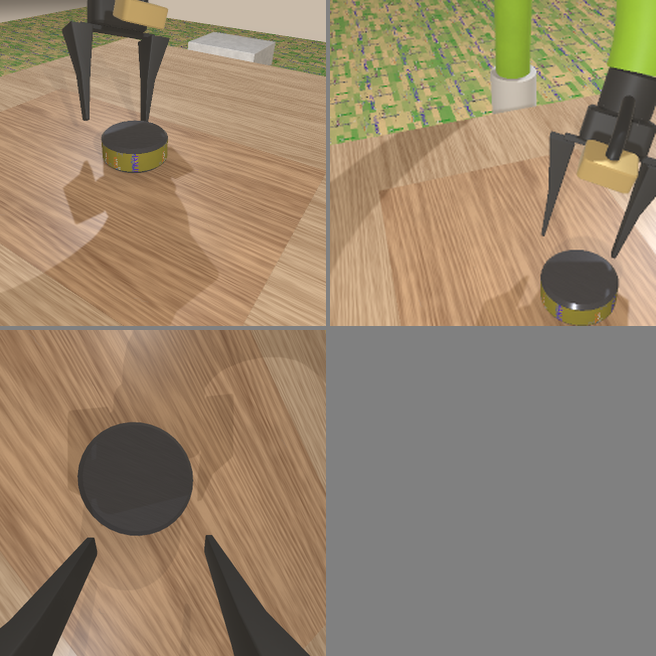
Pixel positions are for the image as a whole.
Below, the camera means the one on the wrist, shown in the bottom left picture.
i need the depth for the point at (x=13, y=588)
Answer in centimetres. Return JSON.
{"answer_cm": 13.8}
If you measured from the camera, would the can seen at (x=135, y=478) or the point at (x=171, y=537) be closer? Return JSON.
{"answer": "can seen at (x=135, y=478)"}
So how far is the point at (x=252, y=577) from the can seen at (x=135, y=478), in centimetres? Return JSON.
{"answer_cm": 16.6}
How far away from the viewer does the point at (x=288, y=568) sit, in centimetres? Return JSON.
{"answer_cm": 19.7}
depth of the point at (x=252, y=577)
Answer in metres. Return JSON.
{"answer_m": 0.185}
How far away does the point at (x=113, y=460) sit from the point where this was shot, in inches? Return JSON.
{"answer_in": 4.9}
